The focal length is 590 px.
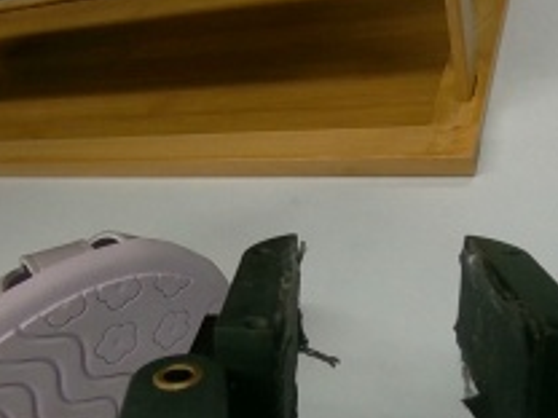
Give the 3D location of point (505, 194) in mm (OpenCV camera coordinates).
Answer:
(80, -5, 201)

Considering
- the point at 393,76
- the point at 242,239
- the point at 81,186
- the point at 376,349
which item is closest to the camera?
the point at 376,349

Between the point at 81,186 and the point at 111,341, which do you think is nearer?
the point at 111,341

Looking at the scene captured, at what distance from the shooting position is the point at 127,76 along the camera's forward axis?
0.358 metres

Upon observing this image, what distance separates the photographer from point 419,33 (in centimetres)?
28.9

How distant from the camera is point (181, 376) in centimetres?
7.3

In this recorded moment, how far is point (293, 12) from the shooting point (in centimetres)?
35.1

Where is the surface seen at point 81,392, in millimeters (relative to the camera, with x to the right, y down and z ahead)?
(-47, 44, 142)

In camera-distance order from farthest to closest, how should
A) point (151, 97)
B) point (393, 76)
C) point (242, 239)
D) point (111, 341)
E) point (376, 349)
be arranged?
point (151, 97)
point (393, 76)
point (242, 239)
point (376, 349)
point (111, 341)

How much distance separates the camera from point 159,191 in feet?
0.884

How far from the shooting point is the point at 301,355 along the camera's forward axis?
0.180m

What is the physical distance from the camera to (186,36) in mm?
374

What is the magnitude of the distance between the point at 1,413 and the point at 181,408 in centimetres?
8.7

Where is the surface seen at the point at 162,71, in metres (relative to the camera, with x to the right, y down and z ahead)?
(-0.066, -0.079, 0.347)

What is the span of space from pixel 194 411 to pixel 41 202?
0.255 m

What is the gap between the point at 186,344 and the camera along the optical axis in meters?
0.157

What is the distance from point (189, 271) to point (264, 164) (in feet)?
0.338

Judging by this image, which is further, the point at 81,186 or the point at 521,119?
the point at 81,186

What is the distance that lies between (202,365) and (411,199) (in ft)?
0.506

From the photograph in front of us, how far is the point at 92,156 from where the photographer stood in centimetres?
29.4

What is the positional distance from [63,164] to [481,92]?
202mm

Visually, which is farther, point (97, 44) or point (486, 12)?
point (97, 44)
